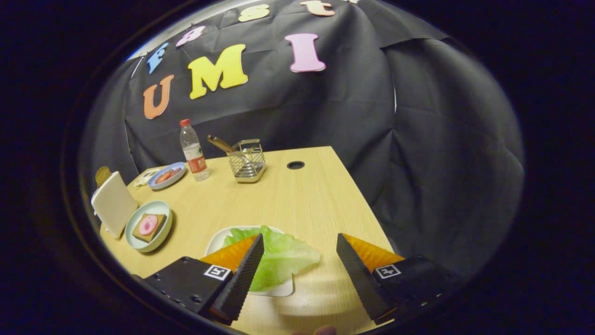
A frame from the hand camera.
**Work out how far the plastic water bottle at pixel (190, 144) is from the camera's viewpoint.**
About 36.7 cm

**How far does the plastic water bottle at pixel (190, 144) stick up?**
About 22.8 cm

